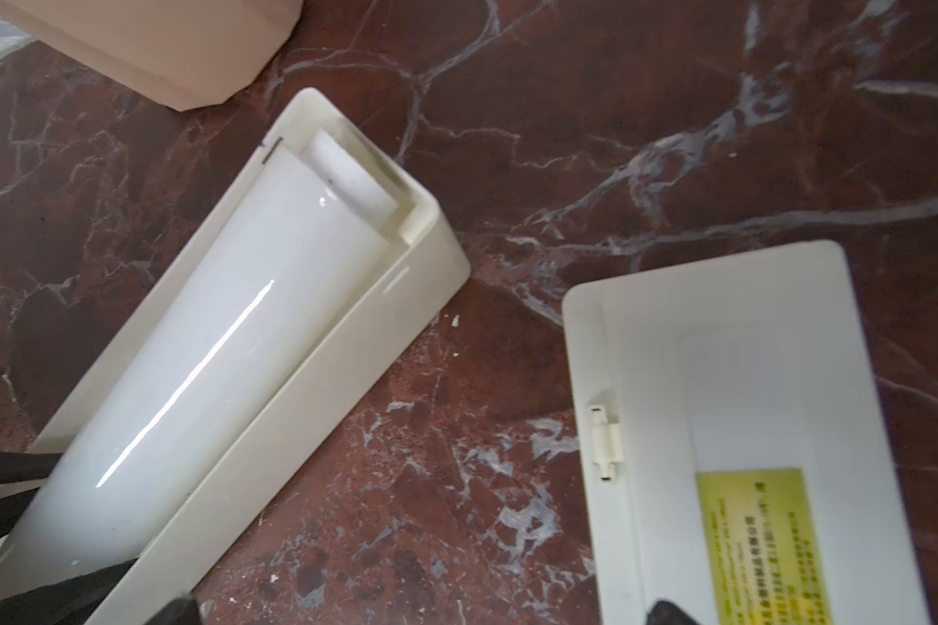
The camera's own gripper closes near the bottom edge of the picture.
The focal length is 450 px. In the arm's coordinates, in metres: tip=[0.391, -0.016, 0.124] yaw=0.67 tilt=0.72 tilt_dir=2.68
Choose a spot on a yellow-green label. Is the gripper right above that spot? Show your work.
Yellow-green label: pixel (760, 536)
Spot straight below the gripper: (509, 529)
Error right in the picture ≈ 0.087 m
Error up in the picture ≈ 0.008 m
Picture right, in the arm's axes = (cos(yaw), sin(yaw)) = (cos(0.67), sin(0.67)) = (0.784, 0.621)
Picture up, in the arm's axes = (-sin(yaw), cos(yaw)) = (-0.621, 0.784)
Move = error right × picture right + error up × picture up = 0.087 × (0.784, 0.621) + 0.008 × (-0.621, 0.784) = (0.063, 0.060) m
Target = tip + move = (0.391, -0.016) + (0.063, 0.060) = (0.454, 0.044) m
Length of the move = √(0.063² + 0.060²) = 0.087 m
Lined up (within 0.02 m)? 0.087 ≥ 0.02, so no
